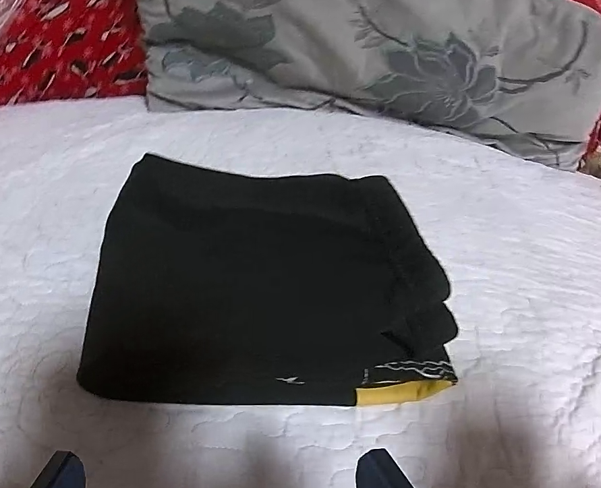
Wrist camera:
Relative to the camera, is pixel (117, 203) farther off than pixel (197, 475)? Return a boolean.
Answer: true
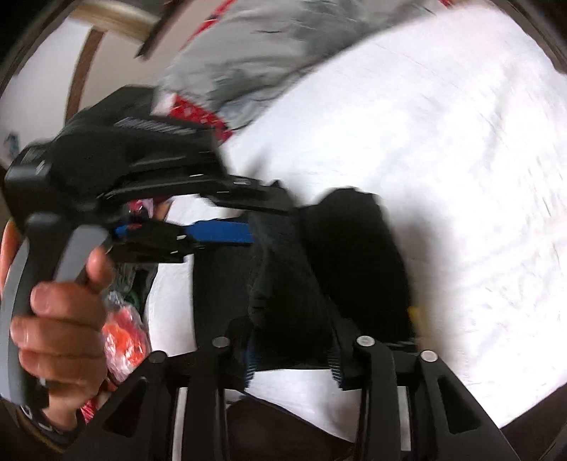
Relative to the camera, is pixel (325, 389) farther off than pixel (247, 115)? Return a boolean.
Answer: false
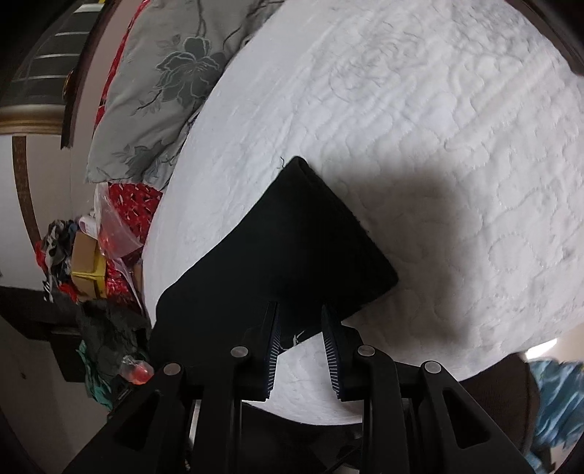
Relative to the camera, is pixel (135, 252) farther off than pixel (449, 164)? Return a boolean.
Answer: true
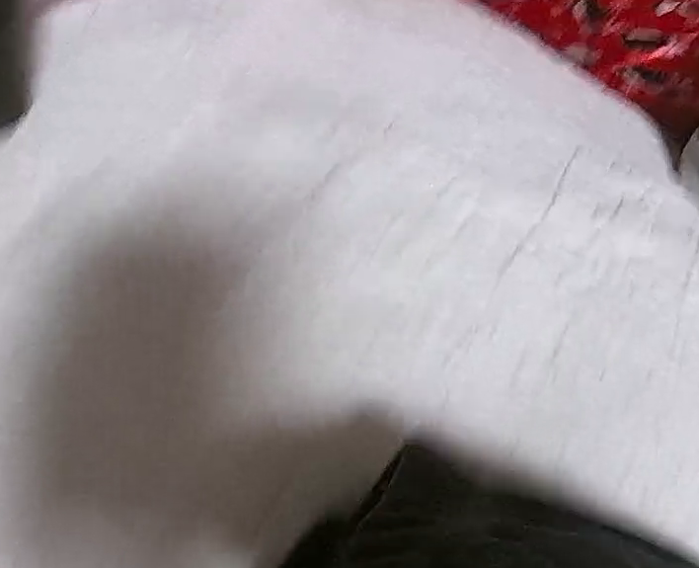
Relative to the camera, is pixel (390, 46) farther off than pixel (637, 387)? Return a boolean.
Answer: true
